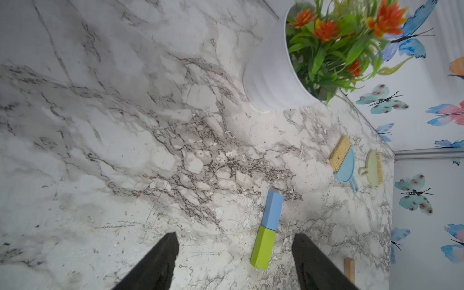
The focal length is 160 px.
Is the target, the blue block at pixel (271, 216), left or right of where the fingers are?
Right
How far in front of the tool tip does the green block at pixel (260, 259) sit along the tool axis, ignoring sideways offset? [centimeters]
10.1 centimeters
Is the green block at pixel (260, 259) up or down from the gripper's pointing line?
Down
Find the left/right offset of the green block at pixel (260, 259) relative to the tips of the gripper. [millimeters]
Right: 43 millimeters
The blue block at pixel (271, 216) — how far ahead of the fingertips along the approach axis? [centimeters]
14.4 centimeters
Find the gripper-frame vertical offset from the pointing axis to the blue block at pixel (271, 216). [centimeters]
Down: 14.6 centimeters
